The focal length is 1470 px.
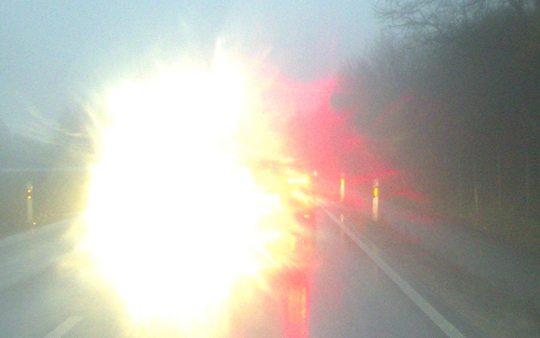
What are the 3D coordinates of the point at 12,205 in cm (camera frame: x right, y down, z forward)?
(-682, 95, 3906)

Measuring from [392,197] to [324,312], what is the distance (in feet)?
43.0

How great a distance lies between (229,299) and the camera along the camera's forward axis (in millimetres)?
23756

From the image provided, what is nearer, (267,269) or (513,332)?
(513,332)

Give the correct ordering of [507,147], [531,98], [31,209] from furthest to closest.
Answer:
[507,147] → [531,98] → [31,209]

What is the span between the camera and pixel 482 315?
15227mm

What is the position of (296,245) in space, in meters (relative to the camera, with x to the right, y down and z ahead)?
(0.42, 1.23, 23.89)

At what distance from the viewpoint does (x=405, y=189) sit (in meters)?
36.6

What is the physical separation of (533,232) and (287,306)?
11.1m

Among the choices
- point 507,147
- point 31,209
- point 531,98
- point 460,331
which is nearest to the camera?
point 460,331

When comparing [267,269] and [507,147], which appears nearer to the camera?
[267,269]

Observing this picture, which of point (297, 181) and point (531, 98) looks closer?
point (297, 181)

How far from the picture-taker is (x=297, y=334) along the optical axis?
23.8m

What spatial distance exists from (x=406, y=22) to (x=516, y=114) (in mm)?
6572

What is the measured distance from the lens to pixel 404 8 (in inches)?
1607

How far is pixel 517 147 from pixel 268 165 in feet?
75.3

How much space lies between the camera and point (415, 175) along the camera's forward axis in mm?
36537

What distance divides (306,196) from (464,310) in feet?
28.8

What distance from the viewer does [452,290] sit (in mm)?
17901

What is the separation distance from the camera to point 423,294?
16212 millimetres

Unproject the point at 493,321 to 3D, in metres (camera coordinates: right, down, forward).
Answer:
(2.24, 1.52, 14.78)

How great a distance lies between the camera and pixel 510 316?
15152 mm

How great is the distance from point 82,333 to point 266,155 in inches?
433
